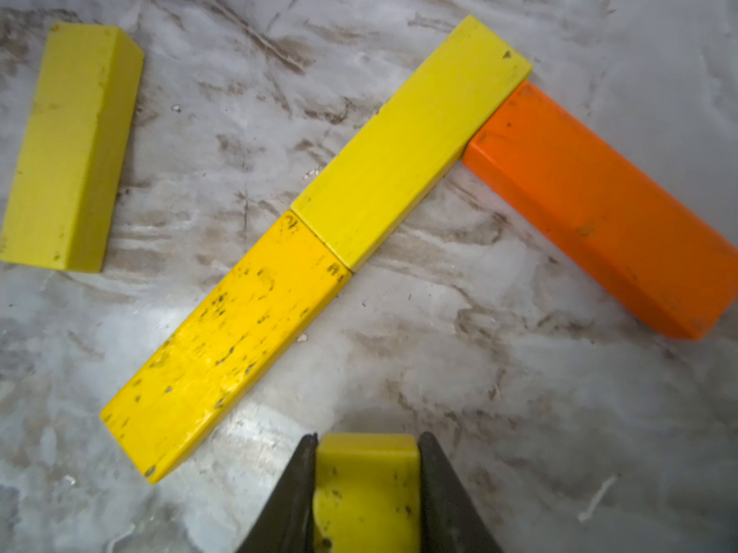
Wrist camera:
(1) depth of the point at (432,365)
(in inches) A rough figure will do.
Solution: 4 in
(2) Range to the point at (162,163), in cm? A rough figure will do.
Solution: 13 cm
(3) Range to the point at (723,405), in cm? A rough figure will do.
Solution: 10 cm
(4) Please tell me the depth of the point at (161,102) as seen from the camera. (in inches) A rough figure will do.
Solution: 5 in
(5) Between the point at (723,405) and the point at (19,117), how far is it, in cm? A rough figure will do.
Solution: 29 cm
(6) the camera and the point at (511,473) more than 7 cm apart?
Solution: Yes
